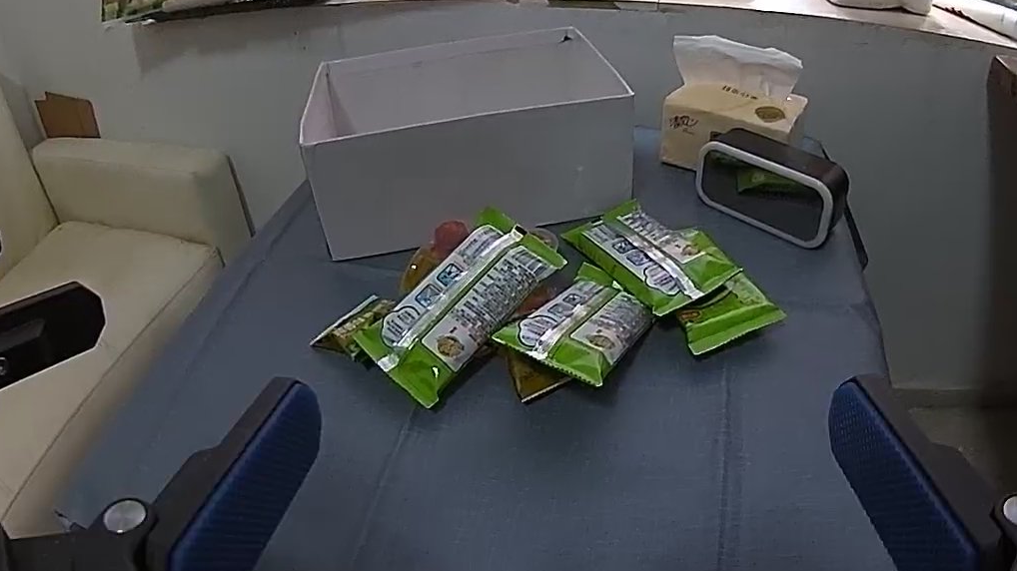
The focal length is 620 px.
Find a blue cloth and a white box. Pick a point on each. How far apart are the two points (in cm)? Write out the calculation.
Blue cloth: at (666, 531), depth ≈ 31.5 cm
White box: at (411, 140), depth ≈ 48.4 cm
Offset across the image ≈ 30.2 cm
Depth offset = 48.4 - 31.5 = 16.9 cm
Distance = sqrt(offset across the image^2 + depth offset^2) = sqrt(30.2^2 + 16.9^2) = 34.6 cm
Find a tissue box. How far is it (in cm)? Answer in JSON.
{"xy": [699, 113], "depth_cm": 59.8}
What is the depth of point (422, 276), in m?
0.471
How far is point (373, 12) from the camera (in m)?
0.814
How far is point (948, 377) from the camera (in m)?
0.983
